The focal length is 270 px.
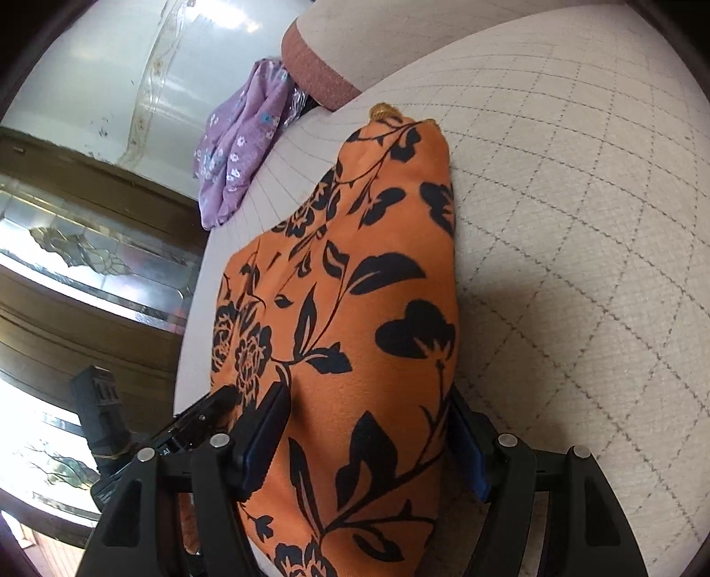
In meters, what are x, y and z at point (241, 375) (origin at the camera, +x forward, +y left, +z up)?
(0.185, 0.088, -0.051)

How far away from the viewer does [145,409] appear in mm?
747

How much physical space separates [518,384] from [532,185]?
111 millimetres

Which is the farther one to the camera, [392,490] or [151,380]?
[151,380]

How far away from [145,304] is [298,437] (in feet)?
3.50

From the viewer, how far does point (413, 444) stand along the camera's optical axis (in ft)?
0.27

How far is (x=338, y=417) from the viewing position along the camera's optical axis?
89mm

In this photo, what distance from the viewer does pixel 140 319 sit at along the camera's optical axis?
2.573 ft

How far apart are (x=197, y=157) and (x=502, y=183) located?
970mm

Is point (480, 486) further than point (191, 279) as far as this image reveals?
No

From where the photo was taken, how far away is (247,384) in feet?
0.55

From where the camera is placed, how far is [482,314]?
12.8 cm

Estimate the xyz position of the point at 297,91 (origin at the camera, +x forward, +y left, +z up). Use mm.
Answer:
(429, 131, 454)

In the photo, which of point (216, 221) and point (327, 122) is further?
point (216, 221)

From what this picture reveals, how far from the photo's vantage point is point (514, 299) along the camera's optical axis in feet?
0.39

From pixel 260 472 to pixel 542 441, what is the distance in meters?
0.11

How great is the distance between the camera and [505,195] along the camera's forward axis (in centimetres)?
13.5

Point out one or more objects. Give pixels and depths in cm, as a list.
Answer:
- garment [355, 310]: 10.4 cm
- sofa cushion [576, 221]: 10.1 cm
